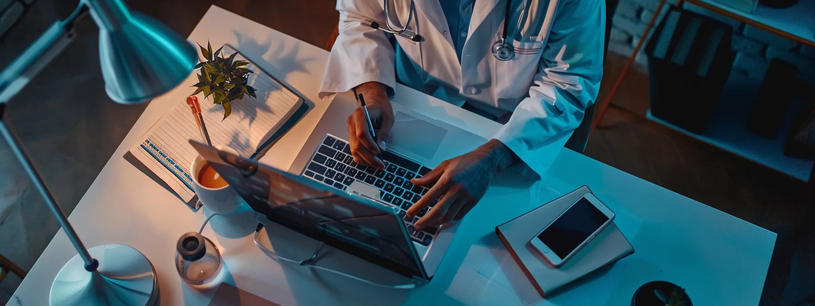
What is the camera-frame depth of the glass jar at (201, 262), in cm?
111.2
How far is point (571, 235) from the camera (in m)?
1.150
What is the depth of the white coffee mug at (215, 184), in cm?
114.5
